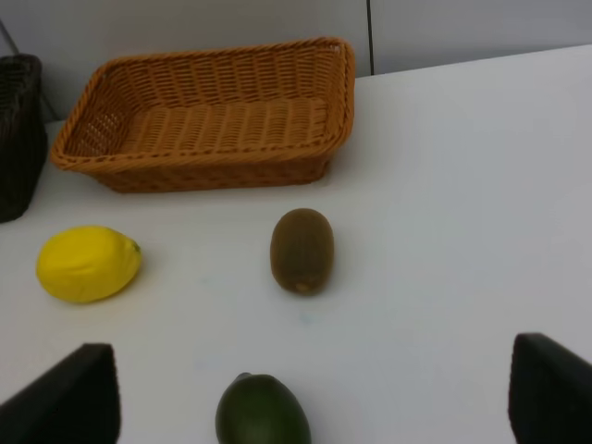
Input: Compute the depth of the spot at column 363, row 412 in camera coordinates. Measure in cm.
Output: Looks like 38.7 centimeters.
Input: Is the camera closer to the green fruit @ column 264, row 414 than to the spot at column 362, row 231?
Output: yes
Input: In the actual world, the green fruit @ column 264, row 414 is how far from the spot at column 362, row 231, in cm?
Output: Roughly 20.7 centimeters.
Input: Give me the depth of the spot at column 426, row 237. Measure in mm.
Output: Close to 482 millimeters.
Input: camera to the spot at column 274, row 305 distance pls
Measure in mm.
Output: Its depth is about 459 millimeters.
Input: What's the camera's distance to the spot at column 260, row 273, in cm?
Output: Somewhere near 48.4 centimeters.
